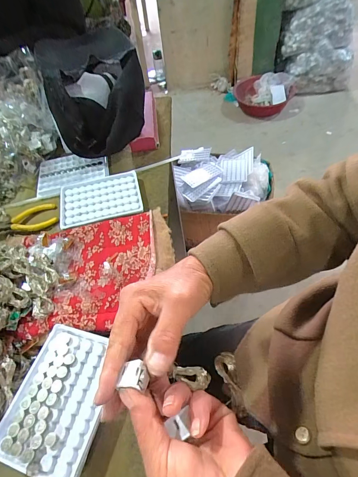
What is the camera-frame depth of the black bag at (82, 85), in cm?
54.4
